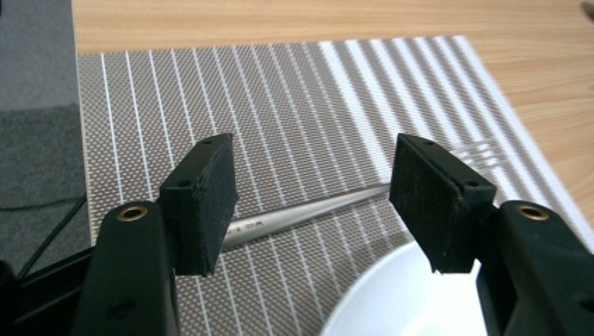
Input: Point (398, 312) or point (125, 55): which one is nearer the camera?
Output: point (398, 312)
Input: Depth reading at point (492, 39), in meters? Digits only.
Output: 0.289
Input: which one closer to camera, point (576, 182) or point (299, 184)?
Output: point (299, 184)
Input: Could you estimate how far point (244, 118) is from the camera, in meters? Digits only.
Output: 0.181
Input: is the camera less than 0.1 meters away from point (81, 52)
Yes or no?
Output: No.
Input: How far apart are point (244, 118) and point (81, 52) in real space, point to point, in meters? Digits only.
Output: 0.100
